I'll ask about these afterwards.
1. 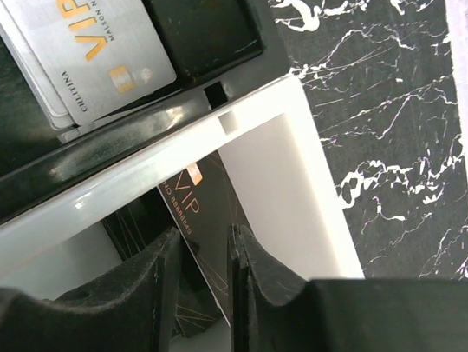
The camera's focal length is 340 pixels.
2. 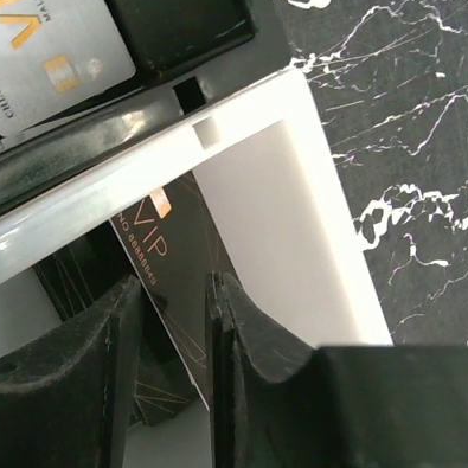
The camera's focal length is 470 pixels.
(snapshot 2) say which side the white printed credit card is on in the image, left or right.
left
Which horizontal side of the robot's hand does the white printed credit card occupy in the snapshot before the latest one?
left
